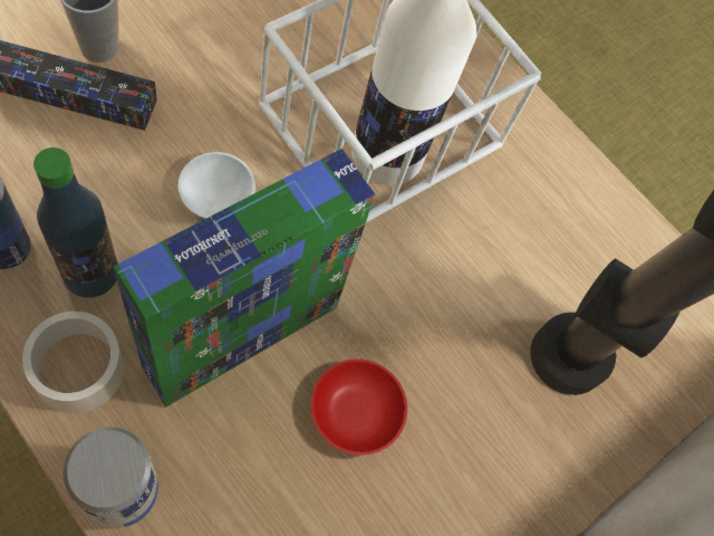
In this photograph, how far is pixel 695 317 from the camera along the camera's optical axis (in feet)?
3.280

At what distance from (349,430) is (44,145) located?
47.2 centimetres

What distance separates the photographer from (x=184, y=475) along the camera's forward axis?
33.32 inches

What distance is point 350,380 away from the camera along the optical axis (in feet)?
2.960

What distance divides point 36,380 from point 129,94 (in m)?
0.344

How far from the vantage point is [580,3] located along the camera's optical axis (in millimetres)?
2023

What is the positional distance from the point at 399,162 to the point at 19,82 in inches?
17.31

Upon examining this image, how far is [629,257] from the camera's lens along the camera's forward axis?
1.019 meters

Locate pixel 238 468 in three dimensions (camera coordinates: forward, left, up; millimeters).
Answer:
(857, 119, -200)

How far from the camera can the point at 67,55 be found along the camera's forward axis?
1020mm

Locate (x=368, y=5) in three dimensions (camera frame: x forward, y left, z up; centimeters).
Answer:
(111.4, -1.5, 34.0)

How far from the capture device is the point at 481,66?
1100 mm

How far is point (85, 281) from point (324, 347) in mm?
258

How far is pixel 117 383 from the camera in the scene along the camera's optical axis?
0.861m

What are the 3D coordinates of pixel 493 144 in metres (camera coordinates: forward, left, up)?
(1.041, -0.163, 0.148)

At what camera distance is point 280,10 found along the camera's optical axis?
42.96 inches

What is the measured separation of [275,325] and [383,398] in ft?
0.467
